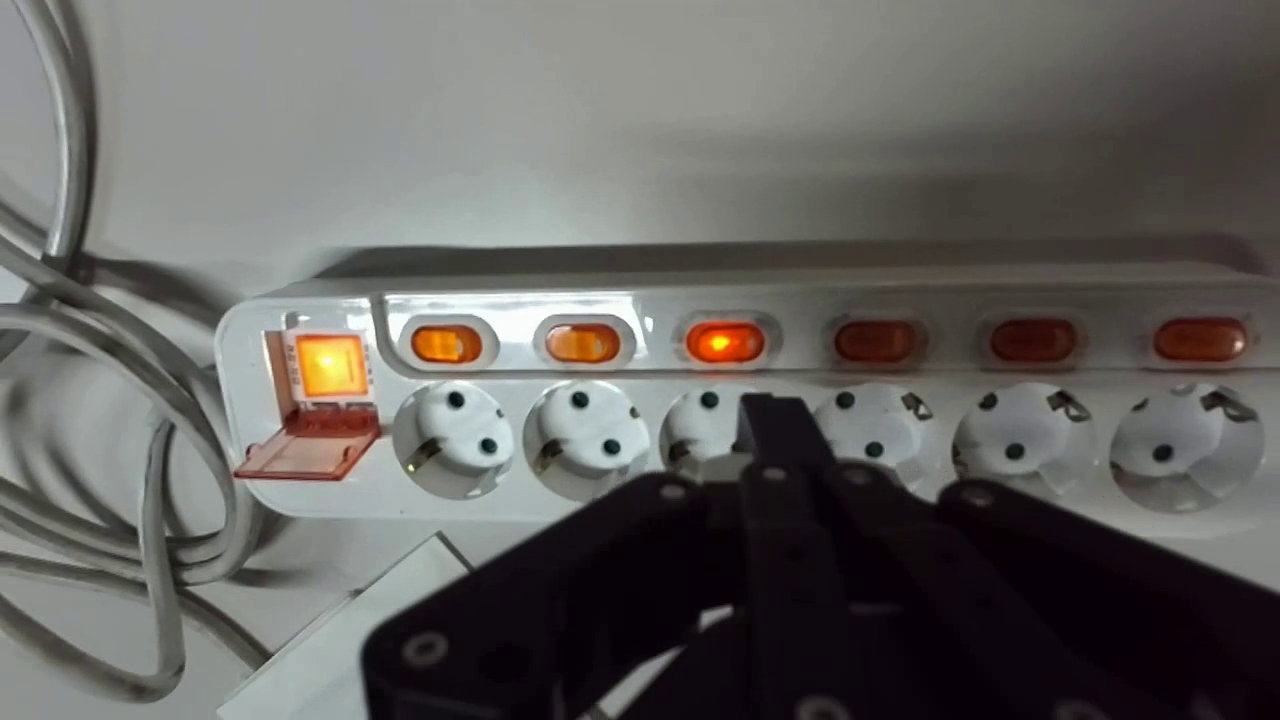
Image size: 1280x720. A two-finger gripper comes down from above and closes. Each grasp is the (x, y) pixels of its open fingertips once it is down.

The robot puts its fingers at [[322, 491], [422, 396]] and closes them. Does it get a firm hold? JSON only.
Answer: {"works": false, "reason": "slips"}

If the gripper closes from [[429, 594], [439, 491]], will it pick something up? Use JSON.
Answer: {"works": false, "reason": "misses"}

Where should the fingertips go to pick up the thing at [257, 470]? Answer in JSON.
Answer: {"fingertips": [[354, 369], [386, 516]]}

